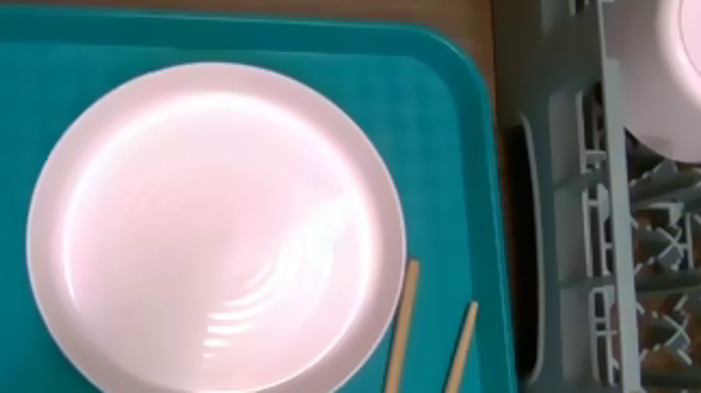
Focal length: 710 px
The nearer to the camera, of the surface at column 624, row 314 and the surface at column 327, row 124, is the surface at column 624, row 314.
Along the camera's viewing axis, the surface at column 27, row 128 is 367 millimeters out.
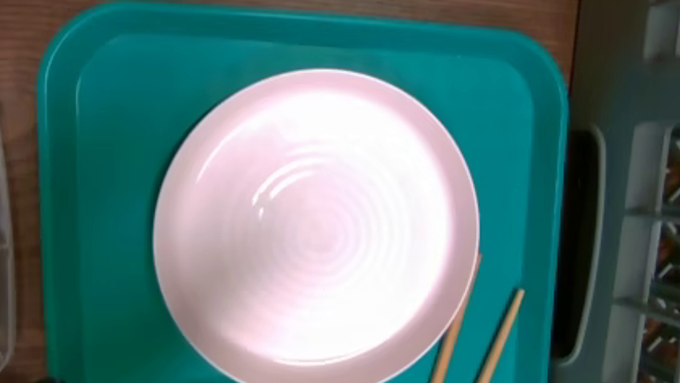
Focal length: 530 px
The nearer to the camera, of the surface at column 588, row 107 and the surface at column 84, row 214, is the surface at column 84, row 214.
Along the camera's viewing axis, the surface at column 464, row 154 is 331 millimeters out.
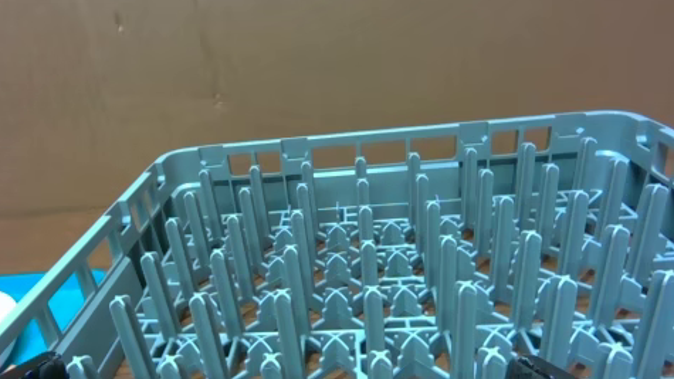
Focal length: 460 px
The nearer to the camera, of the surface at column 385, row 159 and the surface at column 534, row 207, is the surface at column 534, row 207.
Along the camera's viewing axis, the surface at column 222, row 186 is 517 millimeters out.
